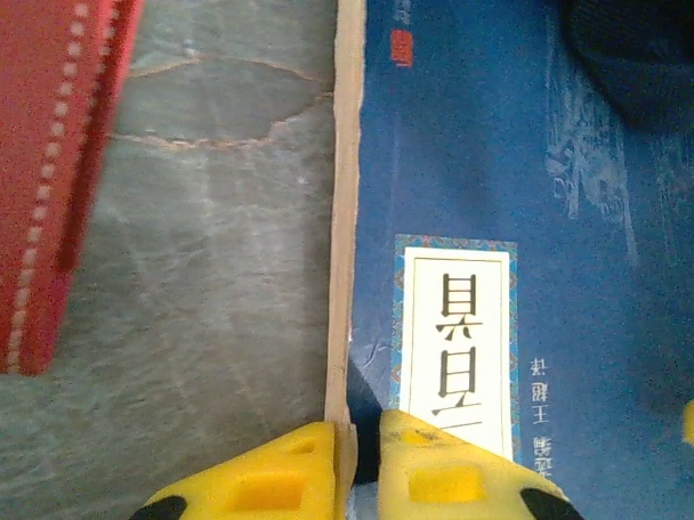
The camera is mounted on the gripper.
[request] If the image were rotated 180 degrees, which side of the blue book at 592,297 would the red pouch at 50,171 be on, left or right?
[reply] Right.
[request] If this photo were flipped top to bottom, would the blue book at 592,297 appear to the left or right of the red pouch at 50,171?
[reply] Right.
